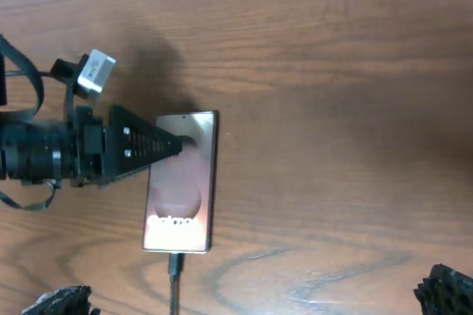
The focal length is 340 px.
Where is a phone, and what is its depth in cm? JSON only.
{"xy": [179, 196], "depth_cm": 38.7}
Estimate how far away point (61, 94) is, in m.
0.50
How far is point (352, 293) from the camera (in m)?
0.31
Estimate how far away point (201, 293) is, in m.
0.36
